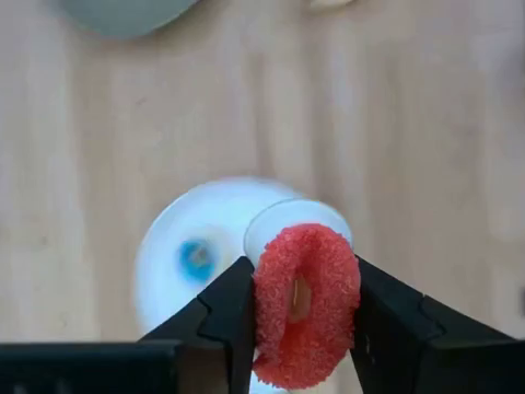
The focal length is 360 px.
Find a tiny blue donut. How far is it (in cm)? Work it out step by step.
Position in the image: (198, 252)
Edges: (197, 239), (197, 281)
Apparent size = 281 - 239 = 42 px
True size ≈ 3.8 cm
Distance = focal length · true size / apparent size = 360 · 3.8 / 42 = 32.6 cm
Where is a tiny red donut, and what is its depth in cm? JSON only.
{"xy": [303, 346], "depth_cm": 9.0}
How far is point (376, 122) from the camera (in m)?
0.310
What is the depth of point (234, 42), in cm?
32.4
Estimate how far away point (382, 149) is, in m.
0.310
